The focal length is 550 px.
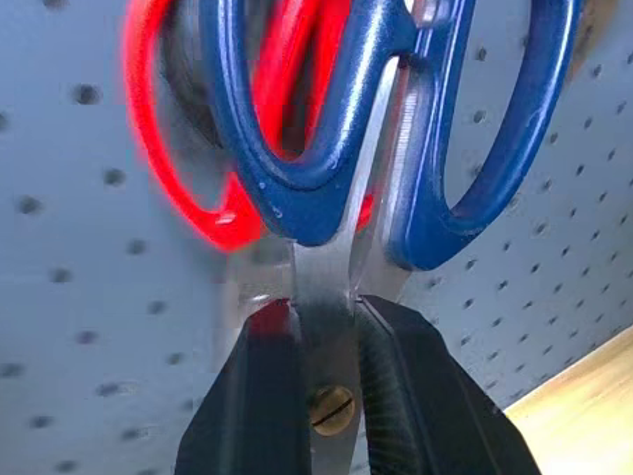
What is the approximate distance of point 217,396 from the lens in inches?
2.83

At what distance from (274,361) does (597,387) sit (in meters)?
0.330

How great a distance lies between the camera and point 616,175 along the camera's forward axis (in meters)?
0.298

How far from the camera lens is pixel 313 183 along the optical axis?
8.8 cm

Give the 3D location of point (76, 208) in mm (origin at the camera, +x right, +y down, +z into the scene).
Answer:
(-69, -8, 155)

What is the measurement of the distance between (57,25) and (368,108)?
0.089 m

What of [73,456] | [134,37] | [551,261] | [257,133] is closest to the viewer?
[257,133]

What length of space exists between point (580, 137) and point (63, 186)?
0.749 ft

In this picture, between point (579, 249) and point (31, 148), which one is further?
point (579, 249)

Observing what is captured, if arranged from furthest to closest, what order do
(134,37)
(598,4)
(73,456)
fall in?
(598,4)
(73,456)
(134,37)

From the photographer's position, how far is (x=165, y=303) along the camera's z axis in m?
0.185

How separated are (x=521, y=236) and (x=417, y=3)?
0.646 ft

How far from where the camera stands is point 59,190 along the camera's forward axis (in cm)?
15.1

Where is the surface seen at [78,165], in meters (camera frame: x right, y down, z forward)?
(-0.066, -0.020, 0.151)

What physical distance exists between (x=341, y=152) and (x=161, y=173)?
0.235 feet

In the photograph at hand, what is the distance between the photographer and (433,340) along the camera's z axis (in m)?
0.083

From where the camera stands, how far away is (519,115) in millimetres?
112

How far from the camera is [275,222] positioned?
88 mm

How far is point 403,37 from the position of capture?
3.75 inches

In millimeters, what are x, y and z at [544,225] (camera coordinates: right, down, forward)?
(112, -6, 280)

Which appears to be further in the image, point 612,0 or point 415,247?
point 612,0

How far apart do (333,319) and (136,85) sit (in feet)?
0.267

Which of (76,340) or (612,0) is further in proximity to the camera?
(612,0)
